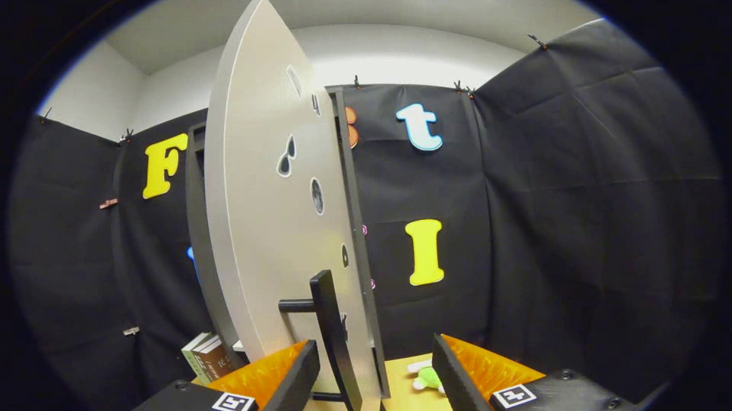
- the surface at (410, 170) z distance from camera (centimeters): 108.5
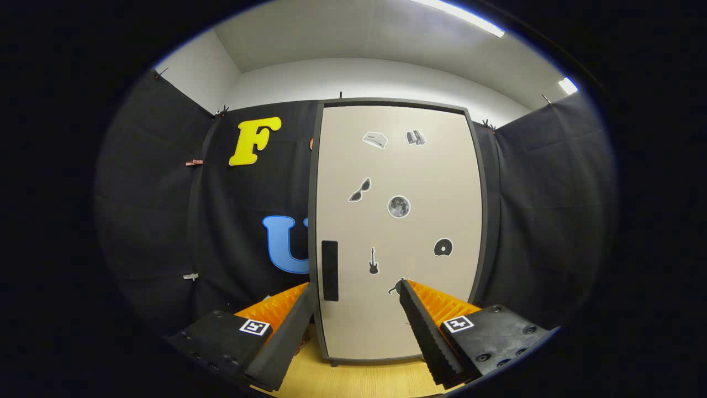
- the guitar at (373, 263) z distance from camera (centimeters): 33.9
